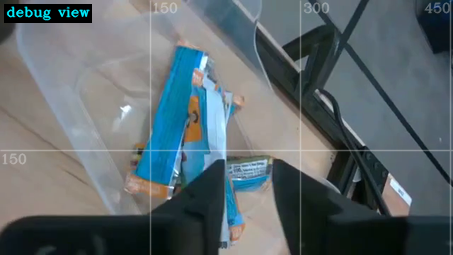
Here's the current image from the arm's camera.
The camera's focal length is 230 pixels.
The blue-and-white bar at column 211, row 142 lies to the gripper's left.
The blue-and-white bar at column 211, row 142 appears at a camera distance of 14.9 centimeters.
